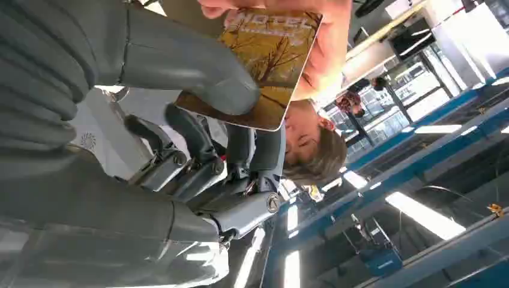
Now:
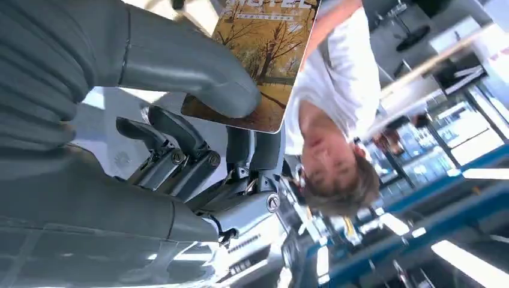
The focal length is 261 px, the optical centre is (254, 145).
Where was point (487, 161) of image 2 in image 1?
[434, 118]
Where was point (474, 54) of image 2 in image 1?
[424, 19]
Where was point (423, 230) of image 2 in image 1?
[378, 183]
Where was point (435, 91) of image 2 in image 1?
[391, 55]
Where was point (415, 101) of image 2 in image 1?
[374, 65]
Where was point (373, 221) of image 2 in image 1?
[334, 180]
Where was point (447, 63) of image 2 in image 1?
[401, 28]
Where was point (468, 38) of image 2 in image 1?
[419, 5]
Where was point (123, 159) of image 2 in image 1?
[90, 141]
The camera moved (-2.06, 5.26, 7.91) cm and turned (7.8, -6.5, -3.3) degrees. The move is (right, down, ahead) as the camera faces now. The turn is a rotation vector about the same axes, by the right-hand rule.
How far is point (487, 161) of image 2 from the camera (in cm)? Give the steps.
In image 1: (434, 118)
Lens distortion: small
Corrected for the turn = (434, 118) rotated by (-7.8, 6.5, 3.3) degrees = (481, 165)
Disparity in x = 481 - 487 = -6 px, too small to triangulate
Depth by eye ≈ 429.3 cm
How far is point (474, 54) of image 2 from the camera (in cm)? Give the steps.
In image 1: (424, 19)
Lens distortion: small
Corrected for the turn = (424, 19) rotated by (-7.8, 6.5, 3.3) degrees = (465, 63)
Disparity in x = 465 - 474 = -9 px, too small to triangulate
Depth by eye ≈ 254.1 cm
